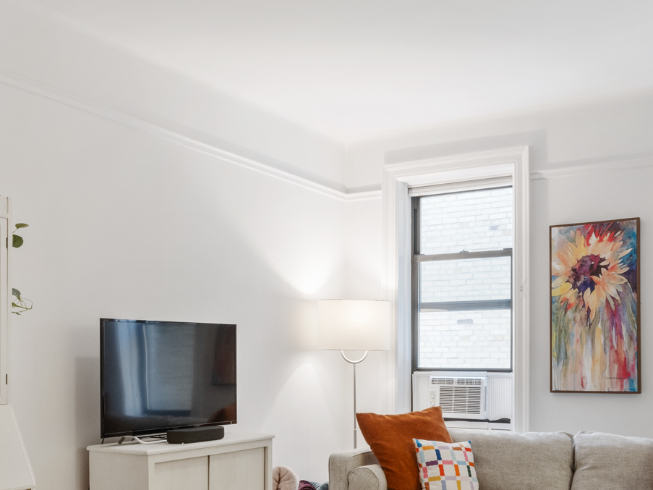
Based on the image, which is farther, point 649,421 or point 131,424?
point 649,421

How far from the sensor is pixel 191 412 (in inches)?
170

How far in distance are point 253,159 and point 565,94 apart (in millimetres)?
1863

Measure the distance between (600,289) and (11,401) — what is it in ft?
10.9

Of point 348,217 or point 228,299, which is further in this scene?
point 348,217

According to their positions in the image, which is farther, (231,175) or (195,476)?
(231,175)

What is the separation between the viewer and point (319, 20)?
4171 millimetres

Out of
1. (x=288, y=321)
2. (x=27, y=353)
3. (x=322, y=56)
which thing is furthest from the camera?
(x=288, y=321)

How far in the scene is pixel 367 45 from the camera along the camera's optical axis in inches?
177

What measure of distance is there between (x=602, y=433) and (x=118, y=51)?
317 centimetres

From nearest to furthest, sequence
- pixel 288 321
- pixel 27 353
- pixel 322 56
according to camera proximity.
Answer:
1. pixel 27 353
2. pixel 322 56
3. pixel 288 321

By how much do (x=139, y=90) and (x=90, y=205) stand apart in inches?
28.5

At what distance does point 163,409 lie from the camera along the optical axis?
4.16m

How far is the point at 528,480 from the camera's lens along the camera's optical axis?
4491mm

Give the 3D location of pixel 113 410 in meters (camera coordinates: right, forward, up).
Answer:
(-0.96, 3.89, -0.75)

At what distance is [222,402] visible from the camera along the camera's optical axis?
454 centimetres

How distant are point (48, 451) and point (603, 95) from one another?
3.67m

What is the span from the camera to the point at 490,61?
4.72 m

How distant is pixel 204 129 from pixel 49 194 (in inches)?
48.5

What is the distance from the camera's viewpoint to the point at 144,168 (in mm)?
4508

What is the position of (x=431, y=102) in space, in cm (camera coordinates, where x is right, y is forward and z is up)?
(63, 541, 83)

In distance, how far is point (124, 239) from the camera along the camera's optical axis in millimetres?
4319

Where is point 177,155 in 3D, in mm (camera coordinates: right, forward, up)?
(-793, 4752, 452)
